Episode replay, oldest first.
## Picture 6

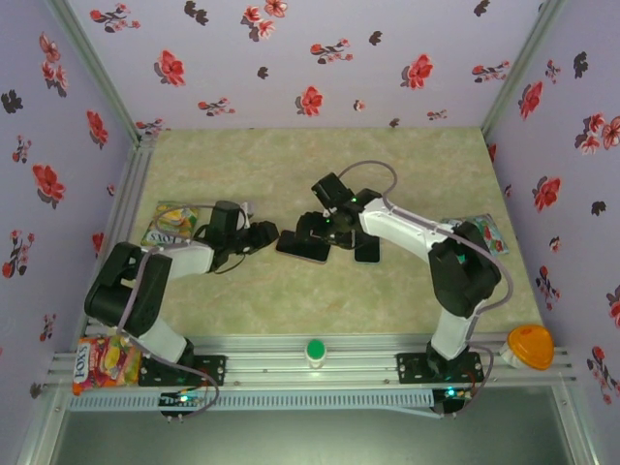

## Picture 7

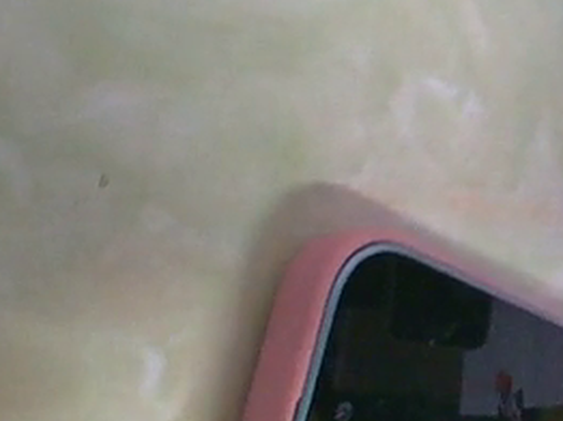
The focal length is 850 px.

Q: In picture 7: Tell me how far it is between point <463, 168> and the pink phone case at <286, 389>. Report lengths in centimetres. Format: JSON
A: {"estimate_cm": 6.6}
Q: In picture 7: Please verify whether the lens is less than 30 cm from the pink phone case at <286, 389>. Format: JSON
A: {"estimate": true}
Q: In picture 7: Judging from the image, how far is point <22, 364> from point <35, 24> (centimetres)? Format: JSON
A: {"estimate_cm": 4.4}
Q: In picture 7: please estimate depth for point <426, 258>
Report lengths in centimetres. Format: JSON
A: {"estimate_cm": 14.0}
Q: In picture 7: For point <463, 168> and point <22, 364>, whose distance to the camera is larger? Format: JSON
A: {"estimate": "point <463, 168>"}
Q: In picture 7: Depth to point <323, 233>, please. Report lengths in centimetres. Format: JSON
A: {"estimate_cm": 14.4}
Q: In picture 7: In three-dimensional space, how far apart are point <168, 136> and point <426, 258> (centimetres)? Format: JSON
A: {"estimate_cm": 4.6}
